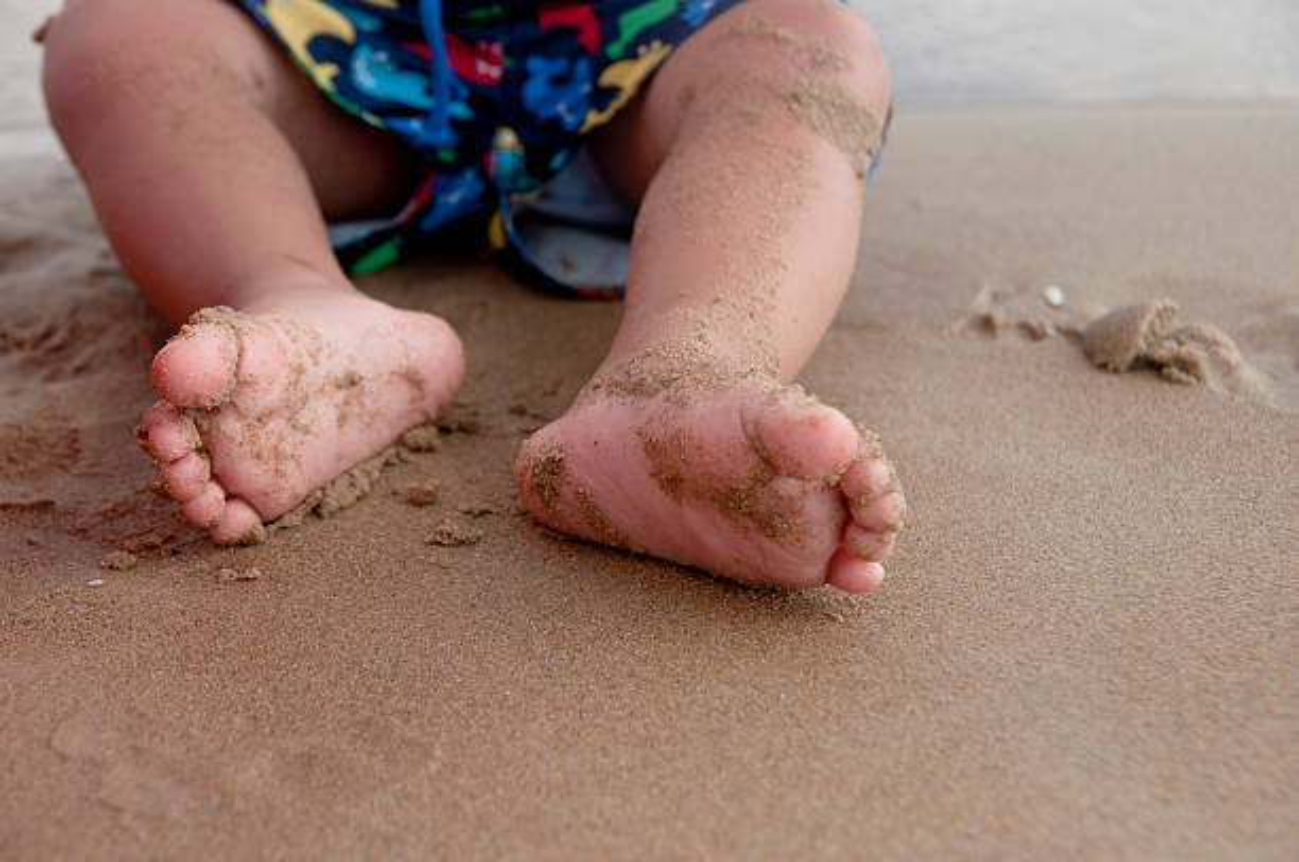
How distant is point x=633, y=461 from the small sand mound near x=1168, y=349? I need it in cm. Number only. 26
How distant is point x=485, y=595 from point x=264, y=699? I need it in cm. Number only. 8
Check the photo: how much farther is the small sand mound near x=1168, y=349 than point x=633, y=461? I need it in cm. Number only. 14
Distance of point x=264, y=699 from the lens? I need it in cm. Number only. 40
Tell me the distance from the camera to point x=485, y=595. I need it in cm. Number only. 44
Please report the distance between the lens and point x=809, y=472. I need it in cm. Number only. 39
